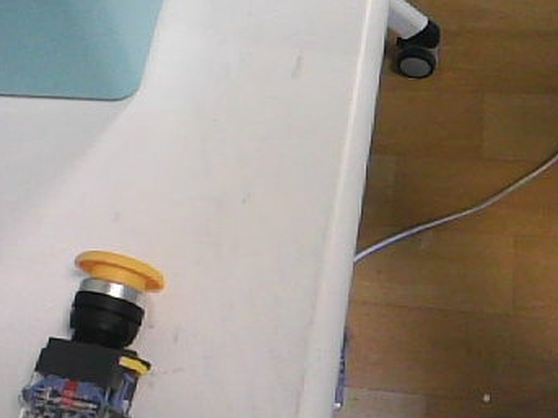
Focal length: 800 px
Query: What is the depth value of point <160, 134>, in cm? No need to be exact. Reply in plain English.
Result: From where the picture was taken, point <160, 134> is about 35 cm away.
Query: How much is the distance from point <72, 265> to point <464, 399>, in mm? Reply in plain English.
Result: Straight-line distance, point <72, 265> to point <464, 399>: 825 mm.
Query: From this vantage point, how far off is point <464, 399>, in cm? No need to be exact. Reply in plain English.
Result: The range from the camera to point <464, 399> is 105 cm.
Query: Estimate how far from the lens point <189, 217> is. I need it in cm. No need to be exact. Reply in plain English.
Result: The distance from the camera to point <189, 217> is 33 cm.
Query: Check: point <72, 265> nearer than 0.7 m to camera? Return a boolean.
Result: true
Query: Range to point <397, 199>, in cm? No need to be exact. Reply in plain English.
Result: The depth of point <397, 199> is 117 cm.
